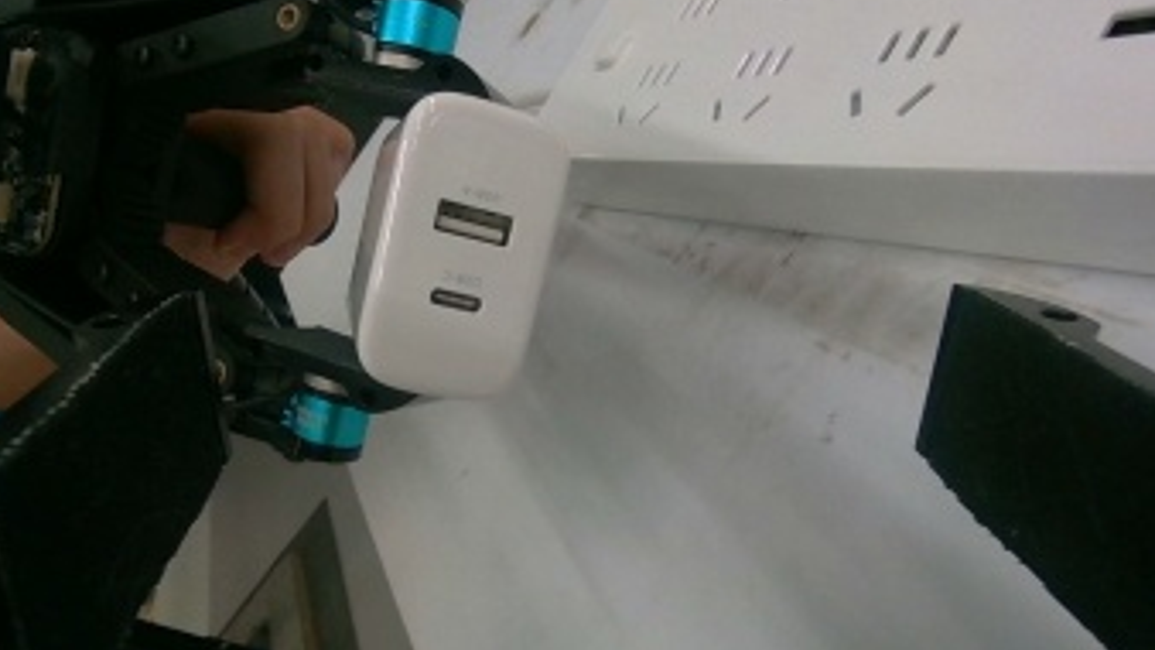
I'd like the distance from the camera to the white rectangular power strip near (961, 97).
13.7 cm.
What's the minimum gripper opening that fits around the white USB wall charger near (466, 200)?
About 2.9 cm, judging by the image.
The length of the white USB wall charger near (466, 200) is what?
4.7 cm or so.
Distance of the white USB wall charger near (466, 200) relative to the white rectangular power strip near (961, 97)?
It comes to 9.6 cm.
